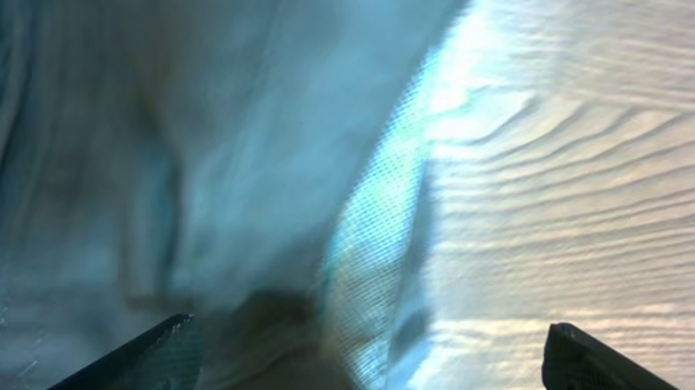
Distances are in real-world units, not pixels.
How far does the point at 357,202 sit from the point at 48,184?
5.05 inches

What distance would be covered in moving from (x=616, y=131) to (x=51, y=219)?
272 millimetres

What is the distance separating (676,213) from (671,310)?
0.068m

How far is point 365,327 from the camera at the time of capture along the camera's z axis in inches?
8.85

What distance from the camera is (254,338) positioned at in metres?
0.218

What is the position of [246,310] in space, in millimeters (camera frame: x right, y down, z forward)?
(-48, 55, 213)

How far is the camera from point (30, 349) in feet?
0.655

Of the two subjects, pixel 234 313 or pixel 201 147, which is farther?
pixel 234 313

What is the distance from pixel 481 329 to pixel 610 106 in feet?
0.453

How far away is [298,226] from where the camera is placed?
0.204m

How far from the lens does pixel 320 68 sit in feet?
0.612

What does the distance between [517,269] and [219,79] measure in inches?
7.01

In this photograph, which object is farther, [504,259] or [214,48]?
[504,259]

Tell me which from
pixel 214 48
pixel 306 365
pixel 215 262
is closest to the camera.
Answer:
pixel 214 48

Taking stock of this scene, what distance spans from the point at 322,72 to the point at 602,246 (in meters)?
0.184

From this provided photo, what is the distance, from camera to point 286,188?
0.199m

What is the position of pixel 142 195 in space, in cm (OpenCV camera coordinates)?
(-8.7, 0.0, 19.1)

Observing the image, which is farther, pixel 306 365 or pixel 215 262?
pixel 306 365

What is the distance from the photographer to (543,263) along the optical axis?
0.235 meters

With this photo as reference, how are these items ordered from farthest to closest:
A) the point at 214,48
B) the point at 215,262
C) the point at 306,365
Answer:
1. the point at 306,365
2. the point at 215,262
3. the point at 214,48

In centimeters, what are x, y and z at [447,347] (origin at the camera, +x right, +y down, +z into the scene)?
(5.5, 8.5, 23.9)

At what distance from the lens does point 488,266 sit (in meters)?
0.229

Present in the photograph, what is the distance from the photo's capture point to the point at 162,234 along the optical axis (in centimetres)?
19.7
